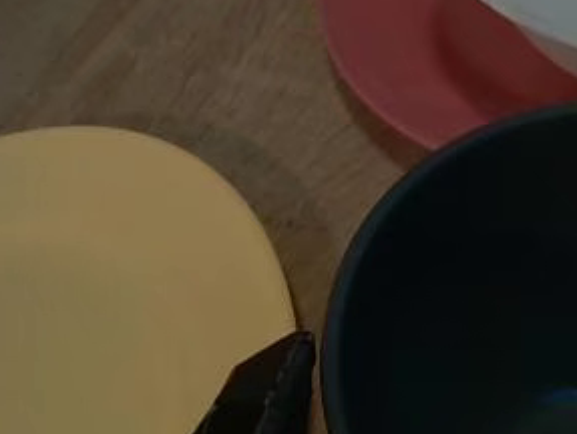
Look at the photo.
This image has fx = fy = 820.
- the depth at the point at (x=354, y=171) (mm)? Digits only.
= 227
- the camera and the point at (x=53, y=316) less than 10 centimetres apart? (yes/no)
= No
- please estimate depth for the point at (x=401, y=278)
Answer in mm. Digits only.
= 119
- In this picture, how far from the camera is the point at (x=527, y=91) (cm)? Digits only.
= 20.6
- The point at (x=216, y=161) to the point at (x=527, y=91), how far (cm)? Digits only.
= 9.6
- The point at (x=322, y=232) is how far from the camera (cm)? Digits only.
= 21.9
